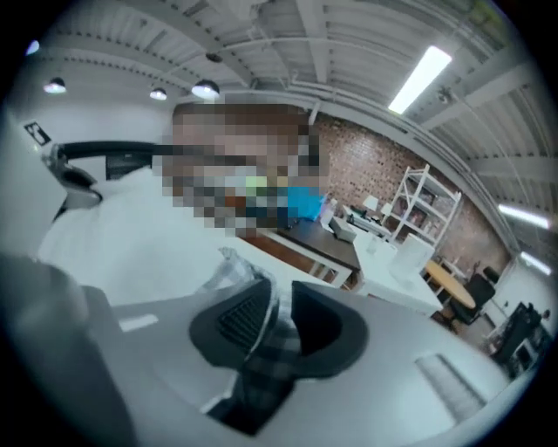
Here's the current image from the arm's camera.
(1) What is the direct line distance between pixel column 297, row 102 and pixel column 325, row 130? (in m)
Solution: 0.89
(2) How much farther into the scene does pixel column 353, row 168 lie than pixel column 227, row 237? (in m)
Solution: 1.87
(3) Find the distance between pixel column 295, row 278 and pixel column 227, row 237. (in m)
Solution: 0.26
(4) How far is pixel column 325, row 130 from where the picture was taken? (in m)
Solution: 2.29
(5) Which sits in front relative to the camera, pixel column 399, row 182 or pixel column 295, row 278?
Solution: pixel column 295, row 278
(6) Estimate the distance from the camera to pixel column 297, row 102. (in m)
Solution: 2.27
(7) Does pixel column 339, row 134 lie beyond 4 m of the camera? Write 1 for yes and 0 for no.
Solution: 0
